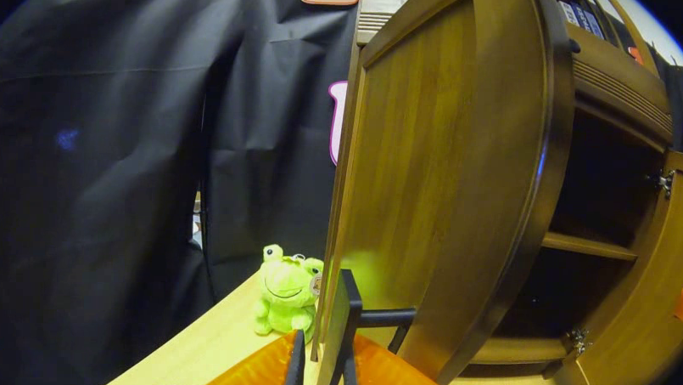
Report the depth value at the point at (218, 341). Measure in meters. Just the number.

0.396

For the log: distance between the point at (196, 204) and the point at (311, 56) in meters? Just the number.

0.570

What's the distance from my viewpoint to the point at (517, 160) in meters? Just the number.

0.065

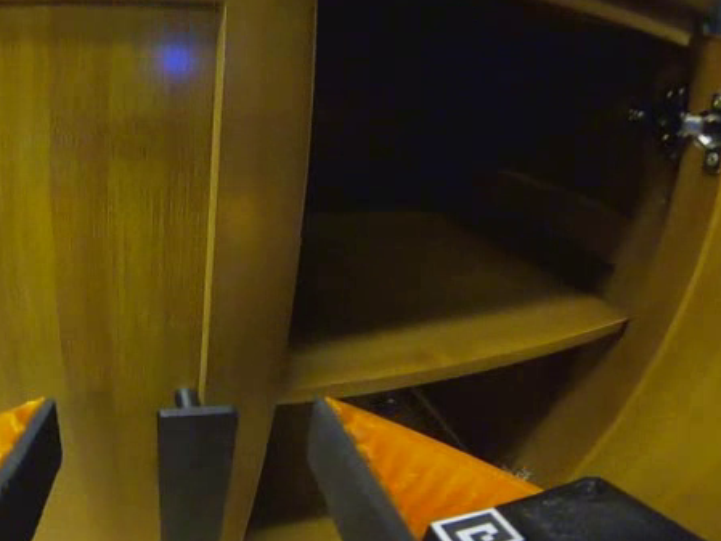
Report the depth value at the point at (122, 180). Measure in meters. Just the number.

0.151

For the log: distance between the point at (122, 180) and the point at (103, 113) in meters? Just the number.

0.027

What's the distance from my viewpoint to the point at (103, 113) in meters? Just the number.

0.138

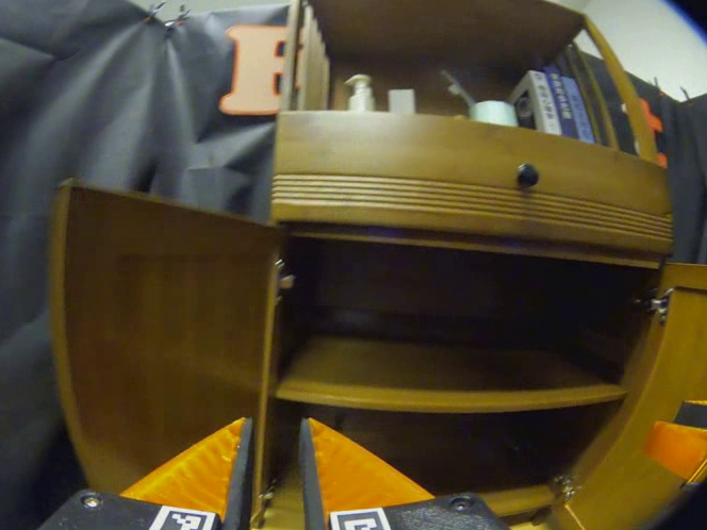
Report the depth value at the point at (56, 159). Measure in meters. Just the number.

0.437

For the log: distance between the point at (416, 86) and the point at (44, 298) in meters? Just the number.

0.944

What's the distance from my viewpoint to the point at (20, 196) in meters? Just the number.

0.367

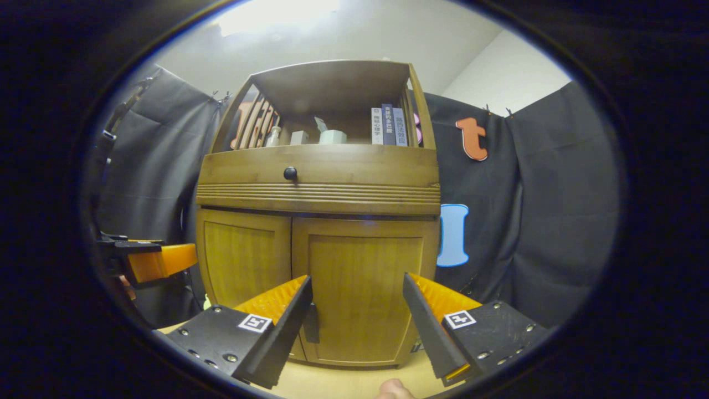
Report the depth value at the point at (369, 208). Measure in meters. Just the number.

0.298

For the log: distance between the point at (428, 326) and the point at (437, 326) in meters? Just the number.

0.011

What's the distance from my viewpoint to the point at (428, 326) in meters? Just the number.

0.076

